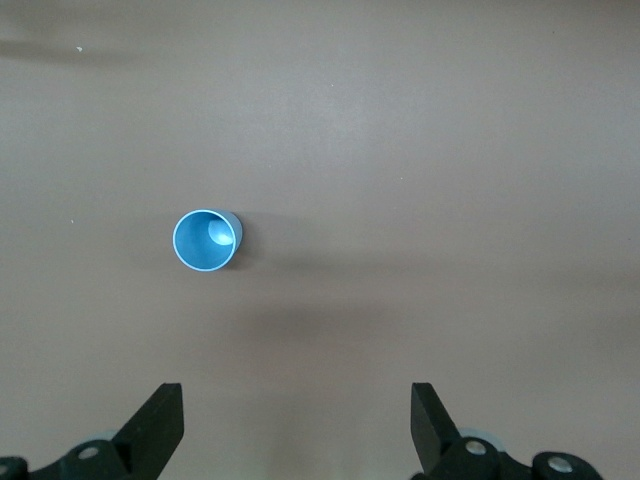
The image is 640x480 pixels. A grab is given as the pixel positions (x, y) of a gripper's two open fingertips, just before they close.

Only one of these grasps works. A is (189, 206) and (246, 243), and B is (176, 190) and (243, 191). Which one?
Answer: A

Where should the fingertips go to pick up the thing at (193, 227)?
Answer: [[188, 209], [229, 264]]

